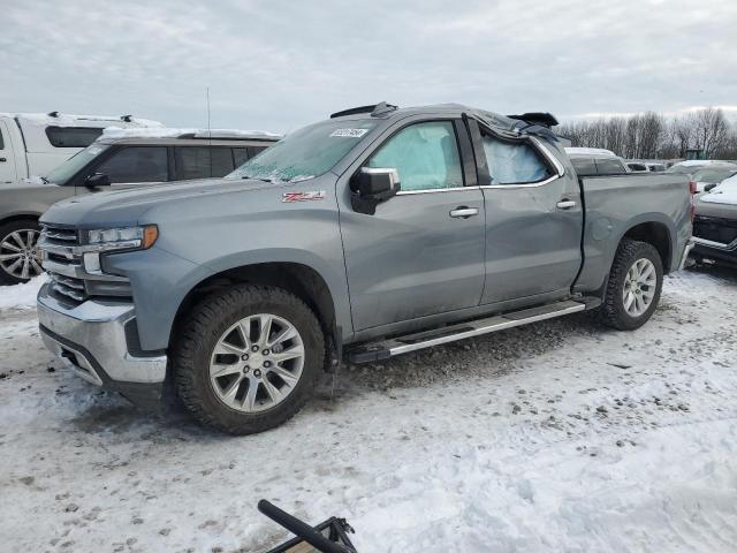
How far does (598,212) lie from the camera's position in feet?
16.1

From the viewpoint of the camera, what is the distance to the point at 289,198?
347cm

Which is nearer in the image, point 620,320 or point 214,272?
point 214,272

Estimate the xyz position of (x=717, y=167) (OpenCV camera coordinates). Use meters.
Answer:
(10.41, -3.24, 17.66)

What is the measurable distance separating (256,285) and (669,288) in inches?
228

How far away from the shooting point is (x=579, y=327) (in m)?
5.57

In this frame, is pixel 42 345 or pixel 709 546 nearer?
pixel 709 546

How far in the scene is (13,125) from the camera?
9.36 metres

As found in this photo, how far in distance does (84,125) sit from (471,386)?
8.67 meters

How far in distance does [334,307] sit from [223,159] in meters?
5.18

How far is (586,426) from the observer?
3541 millimetres

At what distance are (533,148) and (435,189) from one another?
119 centimetres

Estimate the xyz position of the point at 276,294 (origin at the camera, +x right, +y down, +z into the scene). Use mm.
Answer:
(-529, 103, 3428)

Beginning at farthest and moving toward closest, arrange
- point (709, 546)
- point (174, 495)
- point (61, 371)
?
1. point (61, 371)
2. point (174, 495)
3. point (709, 546)

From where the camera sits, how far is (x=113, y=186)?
298 inches

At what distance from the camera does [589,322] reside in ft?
18.7

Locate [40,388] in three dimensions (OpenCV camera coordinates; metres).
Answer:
(-2.26, 0.77, 4.09)

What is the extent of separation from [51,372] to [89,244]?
175 centimetres

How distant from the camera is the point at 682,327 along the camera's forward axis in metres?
5.58

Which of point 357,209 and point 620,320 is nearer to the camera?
point 357,209

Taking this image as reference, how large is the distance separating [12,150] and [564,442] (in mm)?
9445

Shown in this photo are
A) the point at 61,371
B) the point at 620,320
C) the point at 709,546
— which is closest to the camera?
the point at 709,546

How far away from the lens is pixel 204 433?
3.54 meters
